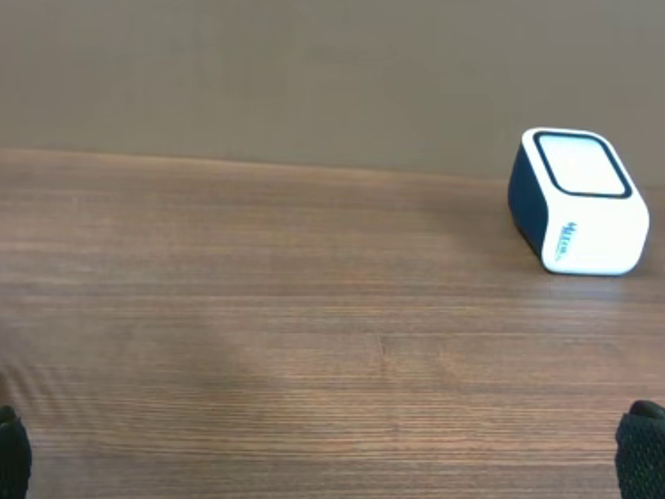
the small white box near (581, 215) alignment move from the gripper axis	right 20.4 centimeters / down 11.7 centimeters
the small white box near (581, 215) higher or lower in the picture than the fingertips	higher
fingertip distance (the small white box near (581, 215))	42.1 centimeters
